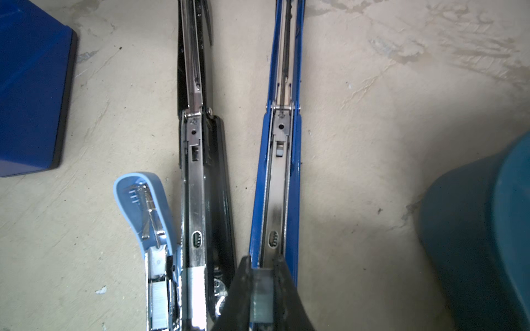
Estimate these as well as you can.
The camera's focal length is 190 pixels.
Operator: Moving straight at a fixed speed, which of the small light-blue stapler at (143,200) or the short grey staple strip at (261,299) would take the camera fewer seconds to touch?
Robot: the short grey staple strip
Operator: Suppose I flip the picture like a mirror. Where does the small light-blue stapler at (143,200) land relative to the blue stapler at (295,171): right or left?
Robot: right
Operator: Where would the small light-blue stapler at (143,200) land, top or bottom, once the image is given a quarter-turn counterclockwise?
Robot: bottom
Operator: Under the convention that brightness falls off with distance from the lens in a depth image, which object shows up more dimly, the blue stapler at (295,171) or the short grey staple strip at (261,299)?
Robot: the blue stapler
